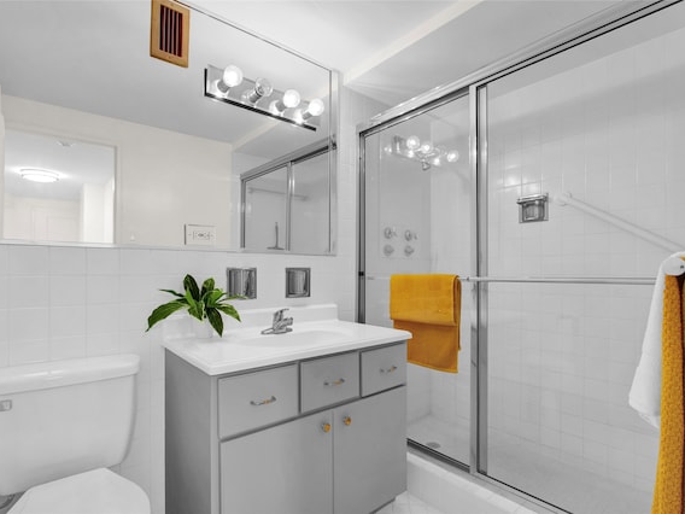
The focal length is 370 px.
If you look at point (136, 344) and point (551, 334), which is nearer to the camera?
point (136, 344)

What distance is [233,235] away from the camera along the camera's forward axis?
5.58 ft

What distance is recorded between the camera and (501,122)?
186 cm

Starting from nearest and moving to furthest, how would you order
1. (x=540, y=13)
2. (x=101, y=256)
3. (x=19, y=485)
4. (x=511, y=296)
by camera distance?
(x=19, y=485) → (x=101, y=256) → (x=540, y=13) → (x=511, y=296)

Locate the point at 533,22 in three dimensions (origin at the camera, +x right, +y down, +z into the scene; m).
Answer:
(0.86, -1.05, 1.70)

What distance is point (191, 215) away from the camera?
1.59 metres

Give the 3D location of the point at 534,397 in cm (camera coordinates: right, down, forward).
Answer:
(103, 75, 204)

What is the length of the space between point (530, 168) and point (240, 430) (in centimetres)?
175

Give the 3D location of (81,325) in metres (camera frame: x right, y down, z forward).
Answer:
(-0.94, 0.24, 1.32)

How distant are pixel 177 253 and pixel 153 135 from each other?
493 millimetres

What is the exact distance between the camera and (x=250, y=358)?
1175mm

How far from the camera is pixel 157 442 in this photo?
1471 millimetres

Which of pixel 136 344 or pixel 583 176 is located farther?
pixel 583 176

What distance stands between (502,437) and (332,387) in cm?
105

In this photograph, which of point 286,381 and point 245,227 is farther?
point 245,227

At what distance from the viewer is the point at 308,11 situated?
172cm

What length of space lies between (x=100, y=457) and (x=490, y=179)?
6.18 ft

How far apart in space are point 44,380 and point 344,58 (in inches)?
78.6

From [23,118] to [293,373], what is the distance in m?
1.27

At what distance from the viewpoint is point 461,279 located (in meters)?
1.77

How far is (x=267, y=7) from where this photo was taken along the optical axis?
5.55 feet

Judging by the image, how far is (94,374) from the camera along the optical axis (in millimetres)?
1189

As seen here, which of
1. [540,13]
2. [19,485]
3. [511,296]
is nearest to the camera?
[19,485]
